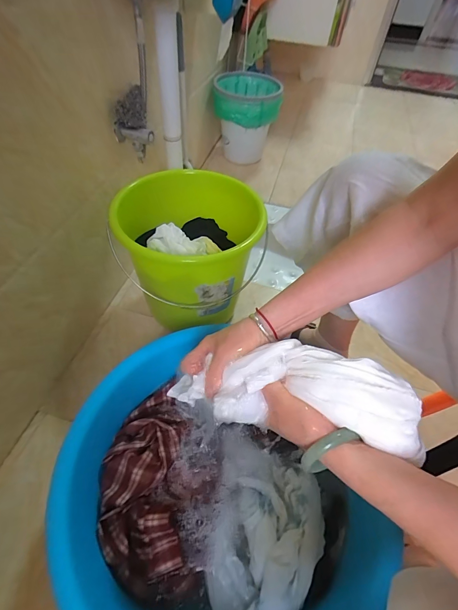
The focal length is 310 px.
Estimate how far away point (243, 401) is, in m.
0.33
